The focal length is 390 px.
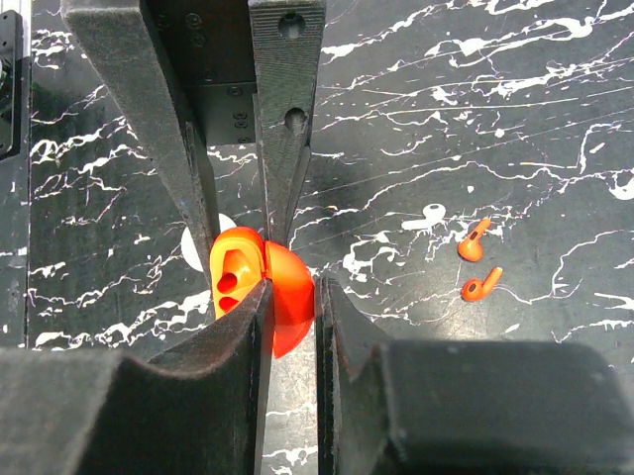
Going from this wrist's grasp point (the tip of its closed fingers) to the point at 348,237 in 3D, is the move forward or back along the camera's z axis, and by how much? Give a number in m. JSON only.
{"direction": "forward", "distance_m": 0.153}

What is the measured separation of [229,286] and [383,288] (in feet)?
0.516

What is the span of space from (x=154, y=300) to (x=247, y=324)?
10.72 inches

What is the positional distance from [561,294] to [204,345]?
10.07 inches

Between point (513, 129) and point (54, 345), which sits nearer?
point (513, 129)

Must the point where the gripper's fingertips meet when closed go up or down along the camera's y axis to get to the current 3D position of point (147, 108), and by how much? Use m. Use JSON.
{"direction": "up", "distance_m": 0.061}

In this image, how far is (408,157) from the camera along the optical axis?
30.4 centimetres

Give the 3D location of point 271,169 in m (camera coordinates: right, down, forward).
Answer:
(-0.017, -0.027, 0.149)

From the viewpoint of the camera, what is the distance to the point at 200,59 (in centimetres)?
13.7

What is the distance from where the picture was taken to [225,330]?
0.298 ft

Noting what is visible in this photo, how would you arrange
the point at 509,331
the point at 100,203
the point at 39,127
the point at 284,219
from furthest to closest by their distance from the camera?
1. the point at 39,127
2. the point at 100,203
3. the point at 509,331
4. the point at 284,219

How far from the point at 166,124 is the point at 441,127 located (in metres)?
0.230

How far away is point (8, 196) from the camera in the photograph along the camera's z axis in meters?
0.408

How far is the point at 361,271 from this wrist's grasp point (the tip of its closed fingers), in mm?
151

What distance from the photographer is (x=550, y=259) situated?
263mm

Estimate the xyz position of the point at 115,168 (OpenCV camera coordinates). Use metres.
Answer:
(-0.198, -0.071, 0.379)

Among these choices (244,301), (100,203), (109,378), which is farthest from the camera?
(100,203)

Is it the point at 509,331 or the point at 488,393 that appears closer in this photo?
the point at 488,393

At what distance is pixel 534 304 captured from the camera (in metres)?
0.259

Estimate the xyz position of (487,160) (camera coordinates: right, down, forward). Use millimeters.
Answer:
(126, -60, 288)

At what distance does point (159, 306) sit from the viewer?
332 mm

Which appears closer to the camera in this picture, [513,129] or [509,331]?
[509,331]

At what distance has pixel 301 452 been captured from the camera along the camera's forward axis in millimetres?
276

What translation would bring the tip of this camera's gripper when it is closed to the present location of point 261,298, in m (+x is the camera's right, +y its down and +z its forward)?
(-0.009, 0.000, -0.033)

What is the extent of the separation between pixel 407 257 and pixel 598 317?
0.127 meters

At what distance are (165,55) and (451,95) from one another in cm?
24.4

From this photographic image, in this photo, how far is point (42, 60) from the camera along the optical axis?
444 millimetres
